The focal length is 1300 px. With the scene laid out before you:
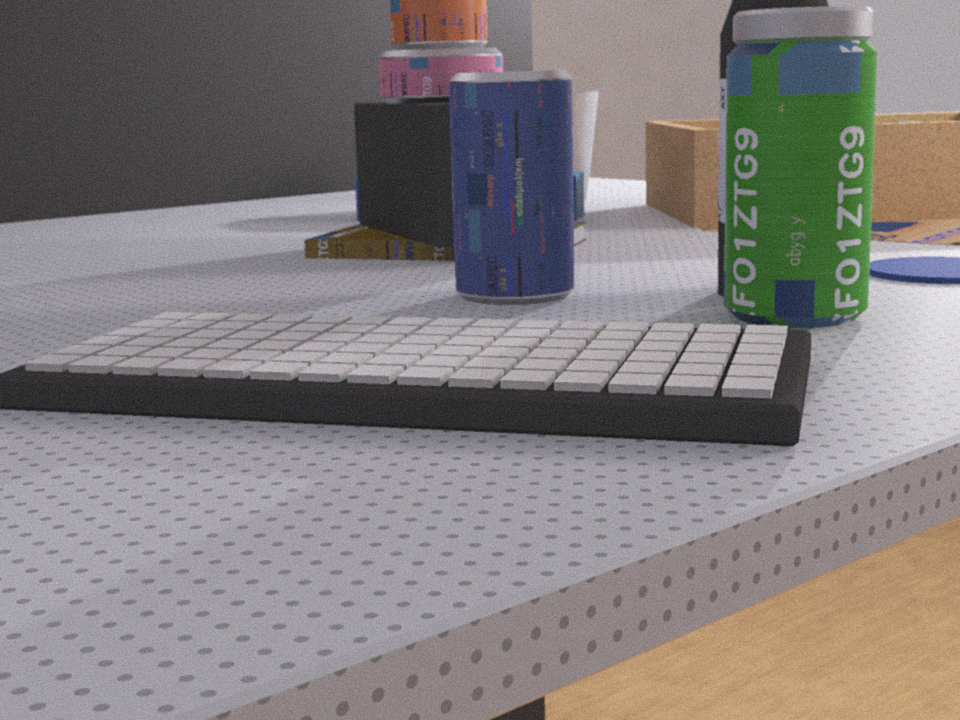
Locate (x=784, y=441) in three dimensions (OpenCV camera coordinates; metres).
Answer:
(0.098, 0.026, 0.422)

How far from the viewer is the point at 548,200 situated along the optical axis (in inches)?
27.07

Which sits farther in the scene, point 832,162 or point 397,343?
point 832,162

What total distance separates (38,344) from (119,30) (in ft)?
2.300

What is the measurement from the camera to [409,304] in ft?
2.328

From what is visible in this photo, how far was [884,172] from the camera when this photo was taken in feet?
3.303

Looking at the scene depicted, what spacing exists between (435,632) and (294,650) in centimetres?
3.2

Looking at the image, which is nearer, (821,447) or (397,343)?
(821,447)

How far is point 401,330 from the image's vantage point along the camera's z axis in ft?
1.795

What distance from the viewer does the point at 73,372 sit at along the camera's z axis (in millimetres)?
499

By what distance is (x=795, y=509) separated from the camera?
0.375 meters

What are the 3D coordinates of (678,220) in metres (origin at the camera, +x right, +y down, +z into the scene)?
(0.162, -0.114, 1.062)

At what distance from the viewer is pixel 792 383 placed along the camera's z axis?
449 mm

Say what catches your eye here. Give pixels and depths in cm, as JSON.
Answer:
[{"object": "keyboard", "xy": [437, 375], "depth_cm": 46.3}, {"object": "jar", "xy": [799, 166], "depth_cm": 59.3}]

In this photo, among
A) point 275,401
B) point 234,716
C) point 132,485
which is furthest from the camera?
point 275,401

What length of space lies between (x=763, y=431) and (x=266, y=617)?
190mm

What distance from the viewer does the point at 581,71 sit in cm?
509.2

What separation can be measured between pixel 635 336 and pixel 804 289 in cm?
12.4
